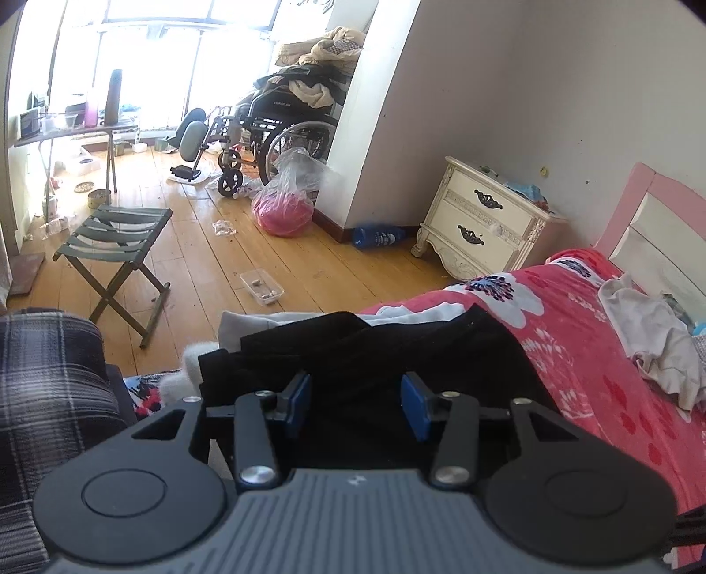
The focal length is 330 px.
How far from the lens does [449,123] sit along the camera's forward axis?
142.8cm

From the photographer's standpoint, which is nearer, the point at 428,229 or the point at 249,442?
the point at 249,442

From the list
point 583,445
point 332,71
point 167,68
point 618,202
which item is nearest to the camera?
point 583,445

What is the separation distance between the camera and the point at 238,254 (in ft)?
4.29

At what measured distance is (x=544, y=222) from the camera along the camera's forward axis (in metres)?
1.14

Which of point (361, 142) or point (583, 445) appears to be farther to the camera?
point (361, 142)

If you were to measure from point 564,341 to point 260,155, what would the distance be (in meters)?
1.64

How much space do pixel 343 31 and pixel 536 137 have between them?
3.736 ft

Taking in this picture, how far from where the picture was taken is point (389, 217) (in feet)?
5.33

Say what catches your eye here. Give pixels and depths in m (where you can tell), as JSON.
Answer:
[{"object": "pink bag", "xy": [282, 212], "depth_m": 1.463}, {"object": "folded black garment", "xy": [370, 353]}, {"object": "red flowered bed cover", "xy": [587, 353], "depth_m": 0.494}, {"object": "folding stool", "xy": [117, 247], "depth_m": 0.702}, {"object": "wheelchair", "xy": [282, 132], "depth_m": 1.522}, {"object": "plaid cloth", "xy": [48, 389]}]

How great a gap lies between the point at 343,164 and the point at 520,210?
2.703ft

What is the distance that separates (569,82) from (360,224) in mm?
1381

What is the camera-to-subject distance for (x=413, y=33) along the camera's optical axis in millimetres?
1016

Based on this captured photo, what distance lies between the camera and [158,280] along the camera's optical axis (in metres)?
0.96

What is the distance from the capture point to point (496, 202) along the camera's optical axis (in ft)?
4.21

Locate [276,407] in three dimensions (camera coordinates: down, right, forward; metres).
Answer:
(0.033, -0.025, 0.099)

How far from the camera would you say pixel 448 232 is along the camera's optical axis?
1.50 m

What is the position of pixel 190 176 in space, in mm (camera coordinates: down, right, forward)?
(-720, -938, 1610)
